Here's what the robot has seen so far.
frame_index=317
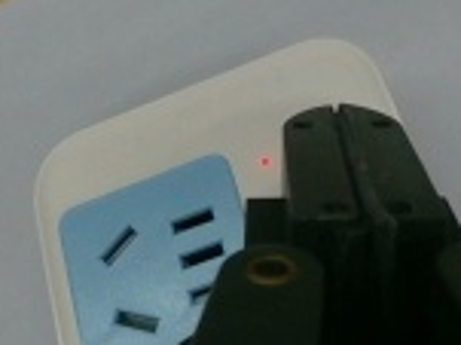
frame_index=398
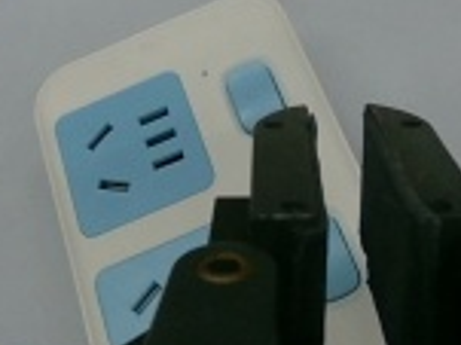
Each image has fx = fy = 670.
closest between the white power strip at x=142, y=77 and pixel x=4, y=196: The white power strip at x=142, y=77.
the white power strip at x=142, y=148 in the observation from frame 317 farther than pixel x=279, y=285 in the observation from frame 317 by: 5.6cm.
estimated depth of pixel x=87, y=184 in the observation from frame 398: 16.3cm.
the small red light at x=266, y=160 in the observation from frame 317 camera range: 11.8cm.
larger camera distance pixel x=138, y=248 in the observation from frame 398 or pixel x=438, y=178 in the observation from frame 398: Pixel x=138, y=248 in the observation from frame 398.
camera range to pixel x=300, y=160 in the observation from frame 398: 9.0cm.
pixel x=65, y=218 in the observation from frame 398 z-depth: 16.3cm.
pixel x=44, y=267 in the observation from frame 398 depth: 19.3cm.
